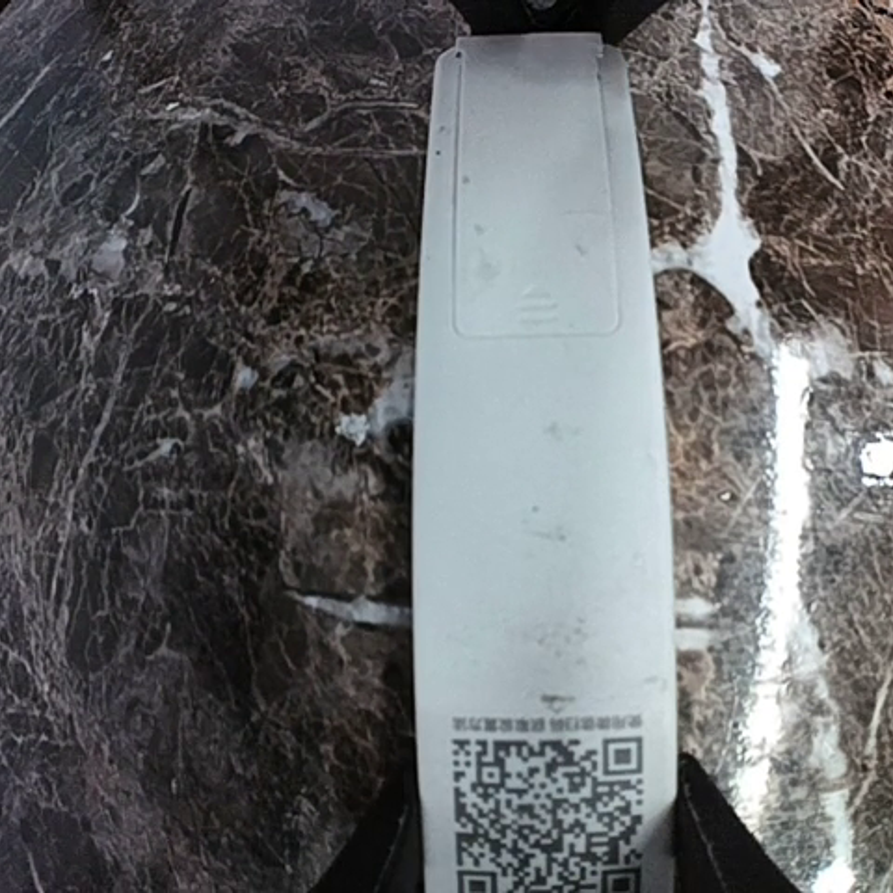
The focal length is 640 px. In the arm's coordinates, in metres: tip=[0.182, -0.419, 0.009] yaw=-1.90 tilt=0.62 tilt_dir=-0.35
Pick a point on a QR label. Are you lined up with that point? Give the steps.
QR label: pixel (547, 808)
Spot straight below the gripper: (549, 780)
Error right in the picture: about -0.001 m
Error up in the picture: about 0.003 m
Picture right, in the arm's axes = (cos(yaw), sin(yaw)) = (cos(-1.90), sin(-1.90)) = (-0.323, -0.946)
Picture up, in the arm's axes = (-sin(yaw), cos(yaw)) = (0.946, -0.323)
Move = error right * picture right + error up * picture up = -0.001 * (-0.323, -0.946) + 0.003 * (0.946, -0.323) = (0.003, 0.000) m
New position = tip + move = (0.182, -0.419) + (0.003, 0.000) = (0.185, -0.419) m
Distance to move = sqrt(0.003^2 + 0.000^2) = 0.003 m
Lined up (within 0.02 m)? 0.003 < 0.02, so yes
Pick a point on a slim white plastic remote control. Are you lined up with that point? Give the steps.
Slim white plastic remote control: pixel (544, 594)
Spot straight below the gripper: (549, 780)
Error right in the picture: about -0.001 m
Error up in the picture: about 0.033 m
Picture right, in the arm's axes = (cos(yaw), sin(yaw)) = (cos(-1.90), sin(-1.90)) = (-0.323, -0.946)
Picture up, in the arm's axes = (-sin(yaw), cos(yaw)) = (0.946, -0.323)
Move = error right * picture right + error up * picture up = -0.001 * (-0.323, -0.946) + 0.033 * (0.946, -0.323) = (0.032, -0.010) m
New position = tip + move = (0.182, -0.419) + (0.032, -0.010) = (0.214, -0.429) m
Distance to move = sqrt(0.032^2 + (-0.010)^2) = 0.034 m
Lined up (within 0.02 m)? 0.034 >= 0.02, so no
